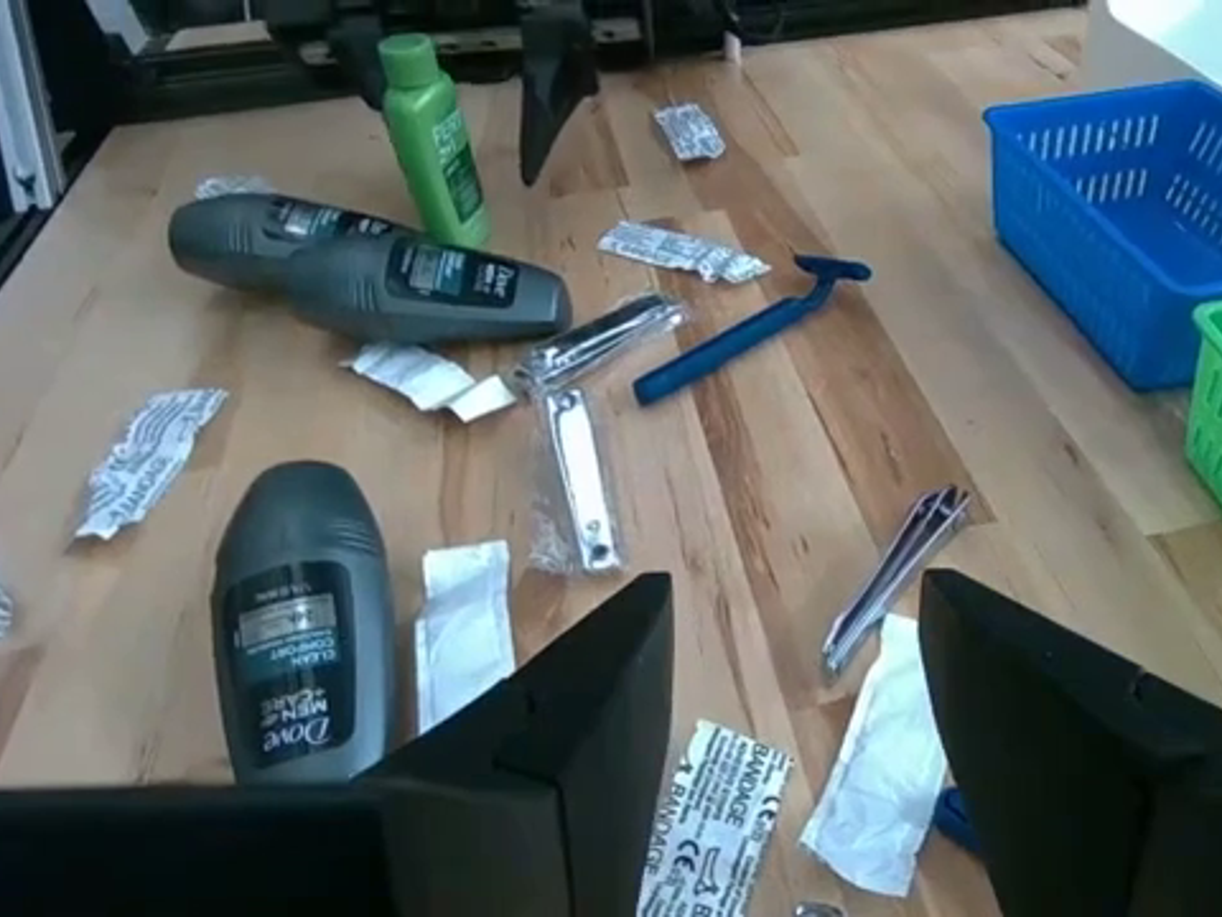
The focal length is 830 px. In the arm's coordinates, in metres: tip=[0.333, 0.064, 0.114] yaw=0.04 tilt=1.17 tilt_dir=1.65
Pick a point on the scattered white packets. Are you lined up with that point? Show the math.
Scattered white packets: pixel (449, 625)
Going straight down, the gripper lands at: (821, 915)
Offset right in the picture ~ -0.104 m
Offset up in the picture ~ 0.075 m
Picture right, in the arm's axes = (cos(yaw), sin(yaw)) = (cos(0.04), sin(0.04)) = (0.999, 0.040)
Picture up, in the arm's axes = (-sin(yaw), cos(yaw)) = (-0.040, 0.999)
Move = offset right * picture right + offset up * picture up = -0.104 * (0.999, 0.040) + 0.075 * (-0.040, 0.999) = (-0.107, 0.071) m
Target = tip + move = (0.333, 0.064) + (-0.107, 0.071) = (0.226, 0.135) m
Distance to move = sqrt((-0.107)**2 + 0.071**2) = 0.128 m
Lined up (within 0.02 m)? 0.128 >= 0.02, so no
